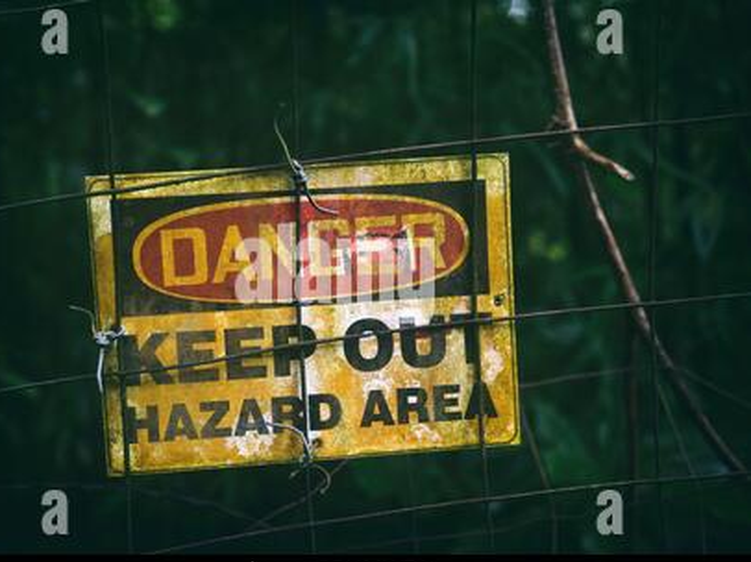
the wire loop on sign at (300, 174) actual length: 9.3 cm
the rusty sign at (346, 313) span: 35.0 cm
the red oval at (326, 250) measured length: 28.3 cm
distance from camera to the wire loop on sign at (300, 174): 117.0 cm
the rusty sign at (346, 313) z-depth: 120.6 cm
